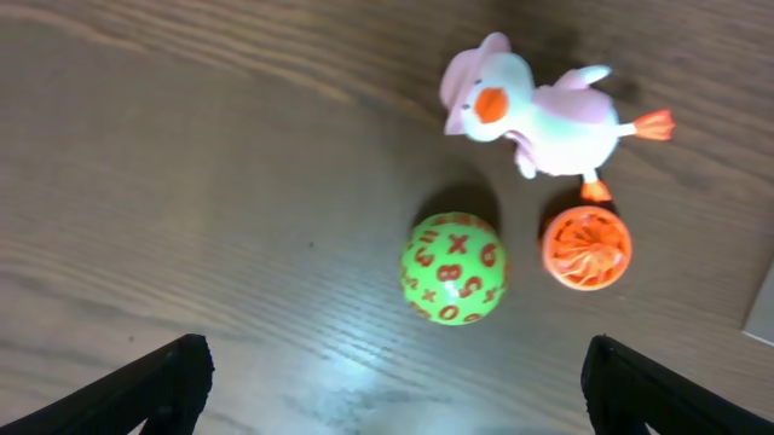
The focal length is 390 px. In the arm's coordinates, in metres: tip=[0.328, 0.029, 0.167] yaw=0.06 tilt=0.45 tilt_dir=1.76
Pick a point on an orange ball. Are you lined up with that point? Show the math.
Orange ball: at (585, 247)
Where the gripper would land: (402, 275)
Error right in the picture ≈ 0.110 m
Error up in the picture ≈ 0.014 m
Picture right, in the arm's axes = (cos(yaw), sin(yaw)) = (cos(0.06), sin(0.06)) = (0.998, 0.060)
Picture up, in the arm's axes = (-sin(yaw), cos(yaw)) = (-0.060, 0.998)
Move = error right * picture right + error up * picture up = 0.110 * (0.998, 0.060) + 0.014 * (-0.060, 0.998) = (0.109, 0.021) m
Target = tip + move = (0.328, 0.029) + (0.109, 0.021) = (0.437, 0.050) m
Distance to move = sqrt(0.109^2 + 0.021^2) = 0.111 m
Lined up (within 0.02 m)? 0.111 >= 0.02, so no
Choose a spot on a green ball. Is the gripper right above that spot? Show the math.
Green ball: at (454, 266)
Where the gripper would land: (402, 275)
Error right in the picture ≈ 0.027 m
Error up in the picture ≈ 0.007 m
Picture right, in the arm's axes = (cos(yaw), sin(yaw)) = (cos(0.06), sin(0.06)) = (0.998, 0.060)
Picture up, in the arm's axes = (-sin(yaw), cos(yaw)) = (-0.060, 0.998)
Move = error right * picture right + error up * picture up = 0.027 * (0.998, 0.060) + 0.007 * (-0.060, 0.998) = (0.027, 0.009) m
Target = tip + move = (0.328, 0.029) + (0.027, 0.009) = (0.355, 0.038) m
Distance to move = sqrt(0.027^2 + 0.009^2) = 0.028 m
Lined up (within 0.02 m)? 0.028 >= 0.02, so no
